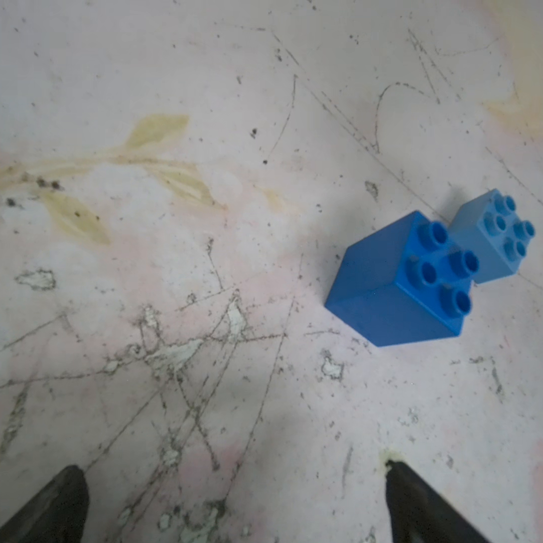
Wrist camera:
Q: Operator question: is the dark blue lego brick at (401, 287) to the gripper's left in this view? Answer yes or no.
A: No.
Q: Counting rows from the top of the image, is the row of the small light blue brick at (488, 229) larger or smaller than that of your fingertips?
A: Smaller.
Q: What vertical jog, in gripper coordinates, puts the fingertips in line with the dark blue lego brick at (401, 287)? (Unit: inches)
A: Up 1.6 inches.
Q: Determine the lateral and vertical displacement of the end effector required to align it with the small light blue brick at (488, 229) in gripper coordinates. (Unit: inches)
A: Right 4.9 inches / up 1.5 inches.
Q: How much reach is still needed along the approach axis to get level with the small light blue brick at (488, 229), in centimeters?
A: ~9.9 centimeters.
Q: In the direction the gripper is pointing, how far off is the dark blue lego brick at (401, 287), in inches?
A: ~1.5 inches.
